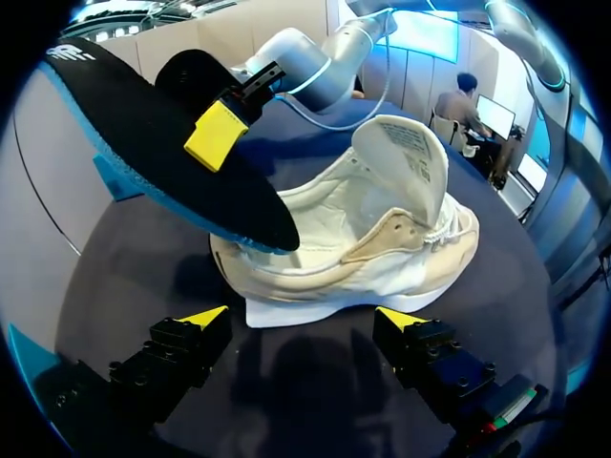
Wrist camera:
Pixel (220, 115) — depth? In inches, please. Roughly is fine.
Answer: 3 in
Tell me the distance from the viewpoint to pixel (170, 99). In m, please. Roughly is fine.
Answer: 0.08 m
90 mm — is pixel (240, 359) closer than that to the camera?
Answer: No
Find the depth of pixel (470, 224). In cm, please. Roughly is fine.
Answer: 16 cm
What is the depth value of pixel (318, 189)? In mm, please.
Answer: 167 mm
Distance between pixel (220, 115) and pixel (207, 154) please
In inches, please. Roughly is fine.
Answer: 1 in
